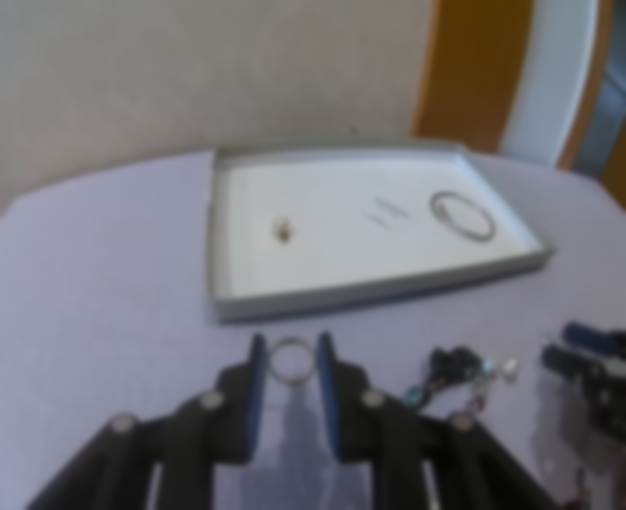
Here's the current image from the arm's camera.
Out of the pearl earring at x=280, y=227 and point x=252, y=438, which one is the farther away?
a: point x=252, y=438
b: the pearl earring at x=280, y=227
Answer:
b: the pearl earring at x=280, y=227
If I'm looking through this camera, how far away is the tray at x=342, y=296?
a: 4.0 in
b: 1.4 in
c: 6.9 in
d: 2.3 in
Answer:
c: 6.9 in
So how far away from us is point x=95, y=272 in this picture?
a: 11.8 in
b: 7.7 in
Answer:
b: 7.7 in
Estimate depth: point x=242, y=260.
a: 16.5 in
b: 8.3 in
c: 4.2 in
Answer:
b: 8.3 in
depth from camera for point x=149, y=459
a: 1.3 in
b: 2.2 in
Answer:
b: 2.2 in
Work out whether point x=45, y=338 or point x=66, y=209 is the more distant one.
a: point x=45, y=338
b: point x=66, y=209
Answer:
b: point x=66, y=209
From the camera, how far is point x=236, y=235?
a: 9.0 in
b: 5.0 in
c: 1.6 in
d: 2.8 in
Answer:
a: 9.0 in
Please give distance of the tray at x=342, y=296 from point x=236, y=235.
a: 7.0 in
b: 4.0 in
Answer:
b: 4.0 in
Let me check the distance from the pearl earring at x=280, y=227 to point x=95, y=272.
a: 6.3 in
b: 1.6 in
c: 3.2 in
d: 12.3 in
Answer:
a: 6.3 in
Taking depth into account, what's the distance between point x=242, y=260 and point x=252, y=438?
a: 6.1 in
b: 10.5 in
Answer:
a: 6.1 in
